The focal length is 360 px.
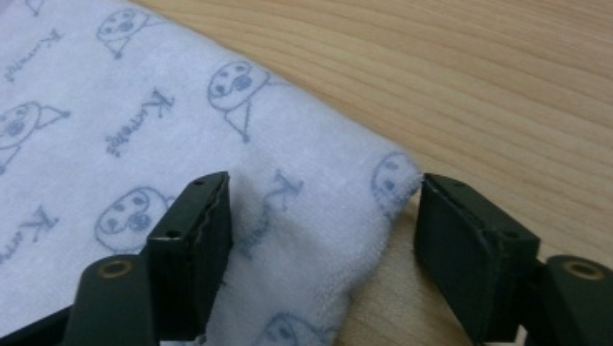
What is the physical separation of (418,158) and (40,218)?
116 mm

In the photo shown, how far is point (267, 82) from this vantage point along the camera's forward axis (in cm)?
10.7

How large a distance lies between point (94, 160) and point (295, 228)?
0.220 ft

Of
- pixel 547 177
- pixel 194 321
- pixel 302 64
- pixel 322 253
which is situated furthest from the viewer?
pixel 302 64

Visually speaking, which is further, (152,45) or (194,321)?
(152,45)

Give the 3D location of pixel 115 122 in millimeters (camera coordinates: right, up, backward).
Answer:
(-60, 16, -112)

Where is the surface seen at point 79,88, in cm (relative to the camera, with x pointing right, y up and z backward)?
(-7.8, 2.9, -12.1)

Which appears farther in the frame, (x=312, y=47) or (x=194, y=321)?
(x=312, y=47)

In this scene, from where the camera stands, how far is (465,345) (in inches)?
3.73

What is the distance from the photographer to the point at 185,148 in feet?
0.343

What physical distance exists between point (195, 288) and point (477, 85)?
11.4 centimetres

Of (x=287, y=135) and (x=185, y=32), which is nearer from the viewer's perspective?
(x=287, y=135)

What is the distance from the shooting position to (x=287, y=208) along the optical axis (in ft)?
0.297

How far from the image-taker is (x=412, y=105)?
128 mm

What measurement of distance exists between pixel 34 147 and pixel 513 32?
171mm

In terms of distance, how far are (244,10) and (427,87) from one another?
89 mm

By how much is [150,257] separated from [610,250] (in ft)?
0.380

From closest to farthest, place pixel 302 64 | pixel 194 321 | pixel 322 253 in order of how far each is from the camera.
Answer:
pixel 194 321 < pixel 322 253 < pixel 302 64

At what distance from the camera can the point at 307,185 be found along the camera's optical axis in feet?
0.298

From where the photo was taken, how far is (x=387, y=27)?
0.478 ft

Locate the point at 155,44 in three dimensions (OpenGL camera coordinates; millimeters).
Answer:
(-52, 45, -123)

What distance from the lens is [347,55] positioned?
0.142 m

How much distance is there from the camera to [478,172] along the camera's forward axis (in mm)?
114
